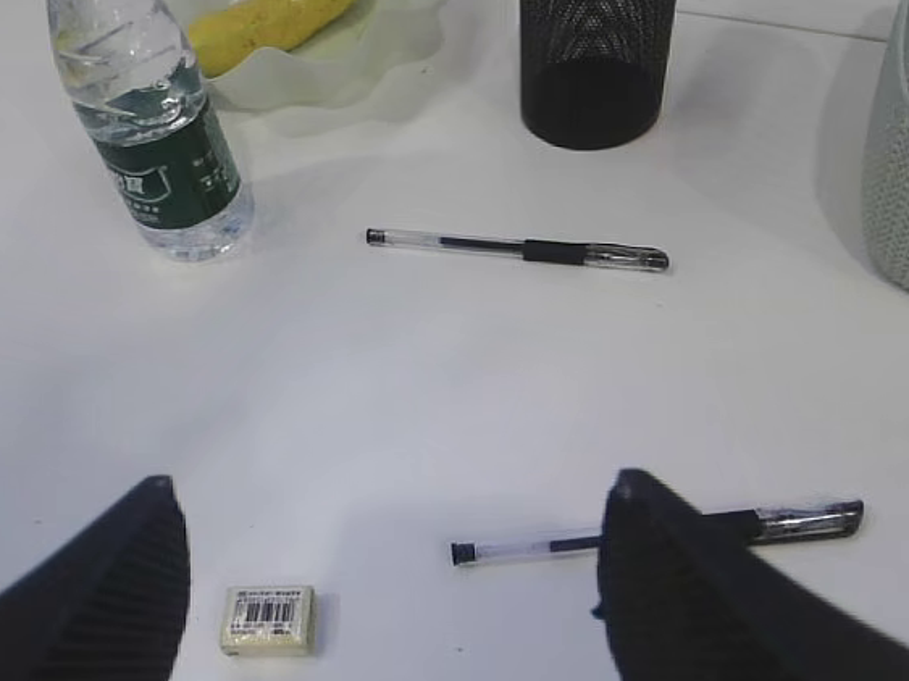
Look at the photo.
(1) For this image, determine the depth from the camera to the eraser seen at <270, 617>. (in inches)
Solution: 11.3in
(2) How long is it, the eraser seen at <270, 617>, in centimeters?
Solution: 3.4cm
